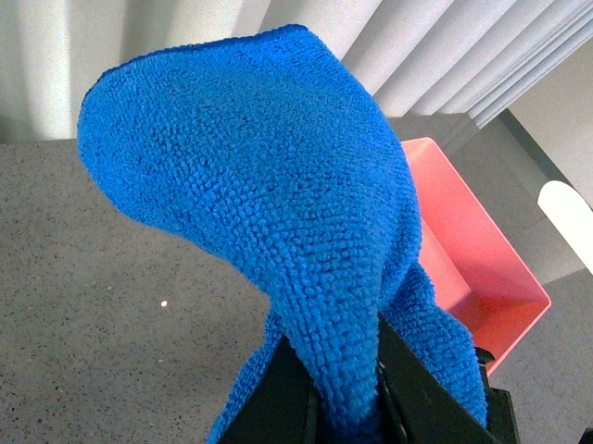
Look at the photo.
[request] Please report the distance between the lens and the salmon-pink bin near (505, 320). Answer in a sentence.
[reply] The depth is 574 mm.
[request] Please report the distance between the lens and the spot at pixel (233, 284). Answer in a sentence.
[reply] The depth is 457 mm.
[request] Please report the distance between the lens and the spot at pixel (317, 230). Answer in a sentence.
[reply] The depth is 79 mm.
[request] Please report the distance between the lens and the spot at pixel (170, 159). Answer in a sentence.
[reply] The depth is 97 mm.
[request] Please report the distance between the lens and the spot at pixel (417, 237). Answer in a sentence.
[reply] The depth is 117 mm.
